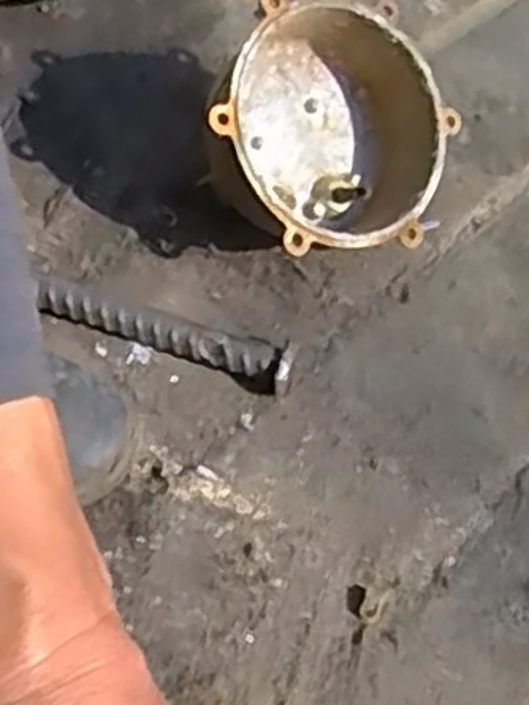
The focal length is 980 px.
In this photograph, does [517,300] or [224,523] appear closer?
[224,523]

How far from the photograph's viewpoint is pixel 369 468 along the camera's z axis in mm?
537

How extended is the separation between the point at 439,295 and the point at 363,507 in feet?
0.458

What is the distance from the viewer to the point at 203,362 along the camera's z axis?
549 mm

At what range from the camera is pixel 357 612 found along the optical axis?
0.504 metres

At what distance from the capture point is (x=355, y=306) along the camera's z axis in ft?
1.912

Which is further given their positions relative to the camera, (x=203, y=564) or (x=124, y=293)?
(x=124, y=293)

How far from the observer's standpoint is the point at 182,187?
60.6cm

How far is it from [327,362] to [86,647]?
33.1cm

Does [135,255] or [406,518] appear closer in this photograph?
[406,518]

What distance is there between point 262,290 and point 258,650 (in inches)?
7.81

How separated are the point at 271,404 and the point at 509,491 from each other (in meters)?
0.134

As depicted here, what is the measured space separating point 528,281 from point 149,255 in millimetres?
229

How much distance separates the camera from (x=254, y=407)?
1.796 feet

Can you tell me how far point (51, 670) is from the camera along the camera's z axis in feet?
0.800

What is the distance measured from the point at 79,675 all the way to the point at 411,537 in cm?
30.1

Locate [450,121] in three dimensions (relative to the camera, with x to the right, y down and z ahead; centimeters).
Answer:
(11.0, -13.7, 56.6)

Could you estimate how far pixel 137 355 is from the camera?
21.68 inches

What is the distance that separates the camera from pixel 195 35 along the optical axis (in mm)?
685

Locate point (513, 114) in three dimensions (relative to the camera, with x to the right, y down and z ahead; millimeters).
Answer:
(175, -166, 669)

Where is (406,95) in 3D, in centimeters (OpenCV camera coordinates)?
(8.6, -15.6, 57.9)
